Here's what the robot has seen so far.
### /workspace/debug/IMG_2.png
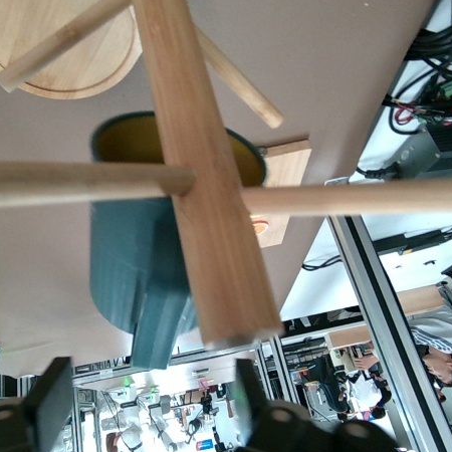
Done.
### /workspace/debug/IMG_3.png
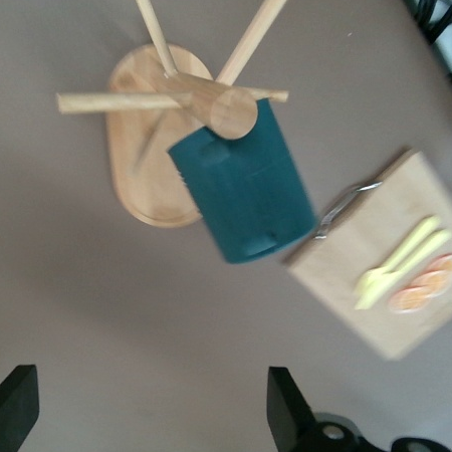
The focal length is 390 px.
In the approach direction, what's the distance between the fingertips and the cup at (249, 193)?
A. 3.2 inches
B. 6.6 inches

A.

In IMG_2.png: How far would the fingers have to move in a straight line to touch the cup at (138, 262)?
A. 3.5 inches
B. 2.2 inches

B.

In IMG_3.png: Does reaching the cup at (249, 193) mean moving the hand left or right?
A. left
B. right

B.

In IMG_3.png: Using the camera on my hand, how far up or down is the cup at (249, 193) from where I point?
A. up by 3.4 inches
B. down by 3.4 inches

A.

